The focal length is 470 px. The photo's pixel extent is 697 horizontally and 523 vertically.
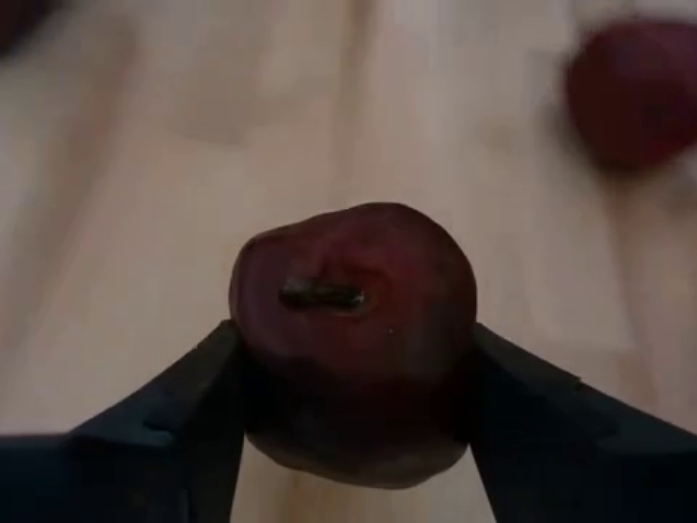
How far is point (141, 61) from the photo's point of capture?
10.40 inches

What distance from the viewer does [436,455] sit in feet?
0.299

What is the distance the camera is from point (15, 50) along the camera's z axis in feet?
0.834

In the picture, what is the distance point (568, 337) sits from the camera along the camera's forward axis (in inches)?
7.94

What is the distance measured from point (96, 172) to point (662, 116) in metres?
0.262

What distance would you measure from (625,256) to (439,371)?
17.6cm

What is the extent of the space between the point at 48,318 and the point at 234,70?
0.167 meters

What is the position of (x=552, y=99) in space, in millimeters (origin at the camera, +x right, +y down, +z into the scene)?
(115, -92, 275)

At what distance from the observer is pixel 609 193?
9.58 inches

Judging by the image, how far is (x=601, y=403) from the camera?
2.79 inches

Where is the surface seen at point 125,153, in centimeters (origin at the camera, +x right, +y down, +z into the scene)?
(-11.3, -5.5, 23.0)

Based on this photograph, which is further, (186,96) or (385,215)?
(186,96)

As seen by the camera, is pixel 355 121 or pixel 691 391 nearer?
pixel 691 391

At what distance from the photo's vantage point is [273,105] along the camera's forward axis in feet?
0.837

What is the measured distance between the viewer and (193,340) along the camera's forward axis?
186 millimetres

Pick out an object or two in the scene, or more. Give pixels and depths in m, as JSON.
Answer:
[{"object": "dark maroon fruit", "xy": [355, 342], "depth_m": 0.088}]

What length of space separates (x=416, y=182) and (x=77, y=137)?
0.572ft

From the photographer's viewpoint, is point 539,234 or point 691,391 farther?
point 539,234
